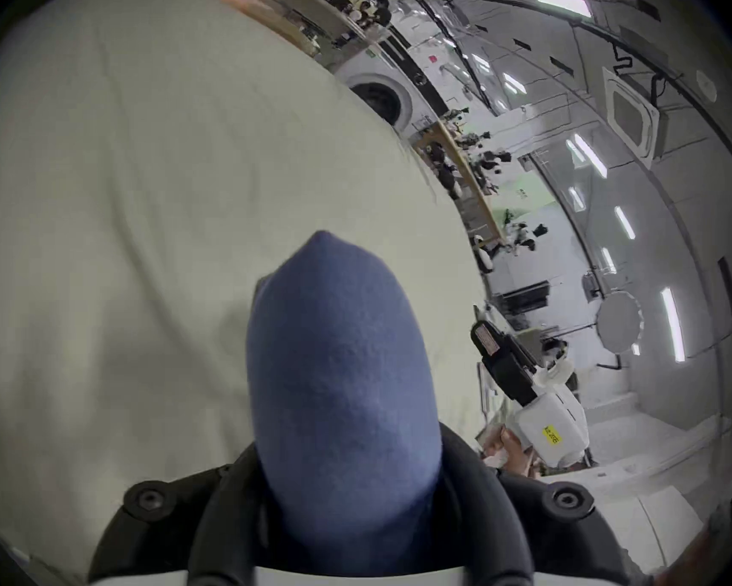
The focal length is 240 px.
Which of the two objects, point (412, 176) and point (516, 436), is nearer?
point (516, 436)

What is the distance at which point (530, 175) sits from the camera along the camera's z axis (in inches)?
168.11

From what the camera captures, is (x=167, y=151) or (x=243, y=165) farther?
(x=243, y=165)

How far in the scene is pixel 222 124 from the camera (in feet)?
0.696

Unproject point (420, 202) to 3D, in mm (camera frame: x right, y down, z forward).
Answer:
(170, -279, 706)

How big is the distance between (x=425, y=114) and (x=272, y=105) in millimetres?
1195

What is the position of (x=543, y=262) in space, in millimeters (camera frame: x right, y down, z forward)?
(3642, -640, 4135)

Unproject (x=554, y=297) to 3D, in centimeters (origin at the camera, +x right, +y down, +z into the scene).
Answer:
(594.0, 9.3, 617.9)

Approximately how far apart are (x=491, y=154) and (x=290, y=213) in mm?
4748

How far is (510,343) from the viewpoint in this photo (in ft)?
0.907

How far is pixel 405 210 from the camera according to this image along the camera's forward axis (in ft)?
1.896

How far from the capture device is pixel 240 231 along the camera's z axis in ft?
0.676

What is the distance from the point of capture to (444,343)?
0.513 meters

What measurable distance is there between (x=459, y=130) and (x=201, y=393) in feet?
24.597

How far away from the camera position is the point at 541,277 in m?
4.146

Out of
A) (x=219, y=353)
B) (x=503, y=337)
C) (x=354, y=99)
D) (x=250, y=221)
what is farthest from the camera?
(x=354, y=99)

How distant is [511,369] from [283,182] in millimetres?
364

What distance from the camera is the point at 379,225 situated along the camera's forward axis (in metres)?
0.435

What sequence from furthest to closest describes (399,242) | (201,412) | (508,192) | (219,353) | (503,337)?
(508,192) > (399,242) > (503,337) > (219,353) > (201,412)

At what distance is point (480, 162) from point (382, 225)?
4530 mm

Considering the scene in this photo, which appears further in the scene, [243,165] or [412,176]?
[412,176]

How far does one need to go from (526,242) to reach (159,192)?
452.3 cm

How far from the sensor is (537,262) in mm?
4193
